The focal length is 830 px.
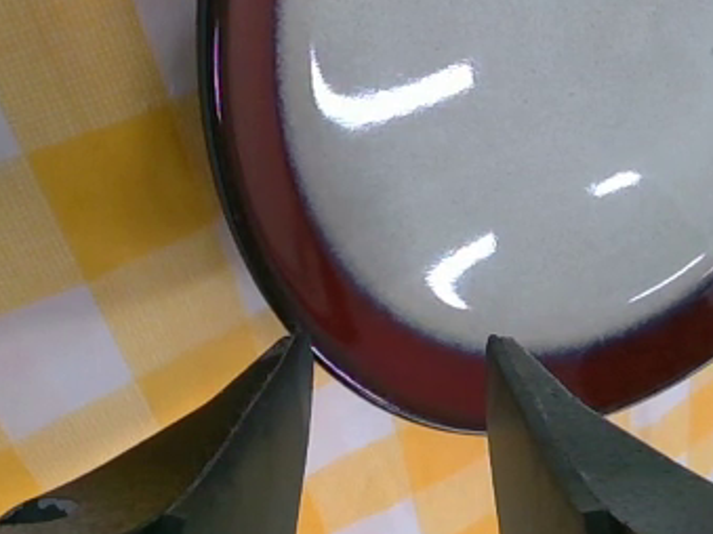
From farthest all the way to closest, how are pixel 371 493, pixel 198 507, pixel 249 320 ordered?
pixel 371 493 > pixel 249 320 > pixel 198 507

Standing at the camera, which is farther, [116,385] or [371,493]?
[371,493]

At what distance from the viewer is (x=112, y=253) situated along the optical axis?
15.3 centimetres

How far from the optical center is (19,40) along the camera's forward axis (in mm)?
130

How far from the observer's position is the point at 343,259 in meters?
0.17

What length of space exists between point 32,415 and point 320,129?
7.8 cm

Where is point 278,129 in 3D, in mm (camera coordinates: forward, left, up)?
(146, 14, 24)

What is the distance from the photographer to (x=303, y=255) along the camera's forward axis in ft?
0.52

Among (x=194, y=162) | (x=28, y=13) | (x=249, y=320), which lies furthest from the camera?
(x=249, y=320)

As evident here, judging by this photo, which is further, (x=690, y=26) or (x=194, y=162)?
(x=690, y=26)

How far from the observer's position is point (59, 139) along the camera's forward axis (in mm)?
140

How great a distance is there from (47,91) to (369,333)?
0.08 m

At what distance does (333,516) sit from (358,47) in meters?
0.13

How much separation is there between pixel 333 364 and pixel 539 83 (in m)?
0.07

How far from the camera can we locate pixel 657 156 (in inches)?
7.65

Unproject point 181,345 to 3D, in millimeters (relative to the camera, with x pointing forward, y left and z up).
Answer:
(170, 35, -16)

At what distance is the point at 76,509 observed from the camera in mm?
76

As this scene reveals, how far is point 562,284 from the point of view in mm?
202

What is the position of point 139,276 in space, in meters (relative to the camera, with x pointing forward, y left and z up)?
(0.158, 0.041, -0.002)

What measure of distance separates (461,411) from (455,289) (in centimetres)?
2.8

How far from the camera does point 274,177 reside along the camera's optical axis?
0.482ft

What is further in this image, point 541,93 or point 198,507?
point 541,93

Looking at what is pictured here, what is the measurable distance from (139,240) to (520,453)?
8.4 centimetres
